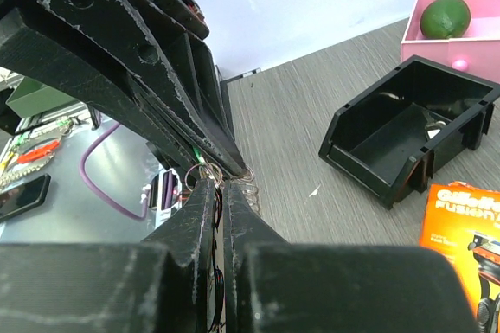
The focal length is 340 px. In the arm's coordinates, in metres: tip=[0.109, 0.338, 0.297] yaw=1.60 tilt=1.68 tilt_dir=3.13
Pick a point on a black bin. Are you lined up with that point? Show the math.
Black bin: at (405, 144)
Going straight down, the gripper lands: below the picture
Offset right in the picture ≈ 0.163 m
Offset up in the picture ≈ 0.236 m
Picture right, in the arm's axes = (cos(yaw), sin(yaw)) = (cos(1.60), sin(1.60)) = (-0.029, 1.000)
Picture up, in the arm's axes = (-sin(yaw), cos(yaw)) = (-1.000, -0.029)
Move = offset right × picture right + offset up × picture up = 0.163 × (-0.029, 1.000) + 0.236 × (-1.000, -0.029) = (-0.241, 0.156) m
New position = tip + move = (0.109, 0.338) + (-0.241, 0.156) = (-0.132, 0.494) m
Distance to move = √((-0.241)² + 0.156²) = 0.287 m
Lined up (within 0.02 m)? 0.287 ≥ 0.02, so no
